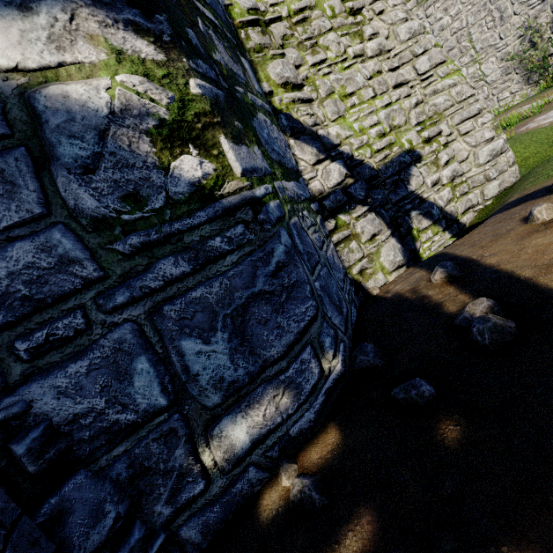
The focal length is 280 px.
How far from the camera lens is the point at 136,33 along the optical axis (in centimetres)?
172

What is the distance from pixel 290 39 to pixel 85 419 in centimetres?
659

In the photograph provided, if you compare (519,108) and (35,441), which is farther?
(519,108)

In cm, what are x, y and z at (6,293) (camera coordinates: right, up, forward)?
(-134, -9, 140)

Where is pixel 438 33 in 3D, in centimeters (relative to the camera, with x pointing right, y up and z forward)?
(1031, 1545, 1778)

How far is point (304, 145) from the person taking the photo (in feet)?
15.8

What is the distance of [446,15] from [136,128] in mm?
24271

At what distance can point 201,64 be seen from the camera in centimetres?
218

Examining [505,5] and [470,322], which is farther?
[505,5]

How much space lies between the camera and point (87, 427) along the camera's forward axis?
1544 mm

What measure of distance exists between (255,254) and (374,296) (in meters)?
2.86

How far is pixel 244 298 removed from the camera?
1919mm

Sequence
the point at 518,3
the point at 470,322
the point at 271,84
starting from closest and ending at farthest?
the point at 470,322
the point at 271,84
the point at 518,3

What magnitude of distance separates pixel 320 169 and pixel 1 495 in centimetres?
500

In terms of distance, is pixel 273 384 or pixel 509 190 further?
pixel 509 190

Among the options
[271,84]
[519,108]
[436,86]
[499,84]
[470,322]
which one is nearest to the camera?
[470,322]

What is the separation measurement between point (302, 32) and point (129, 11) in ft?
16.2

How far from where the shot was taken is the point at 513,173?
6195 mm

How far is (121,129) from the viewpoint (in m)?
1.60

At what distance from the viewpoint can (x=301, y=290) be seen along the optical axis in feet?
7.65

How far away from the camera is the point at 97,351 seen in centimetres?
156

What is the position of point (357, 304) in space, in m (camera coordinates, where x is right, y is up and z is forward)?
(1.26, -0.43, 4.36)

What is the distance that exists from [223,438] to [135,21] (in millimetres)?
2688
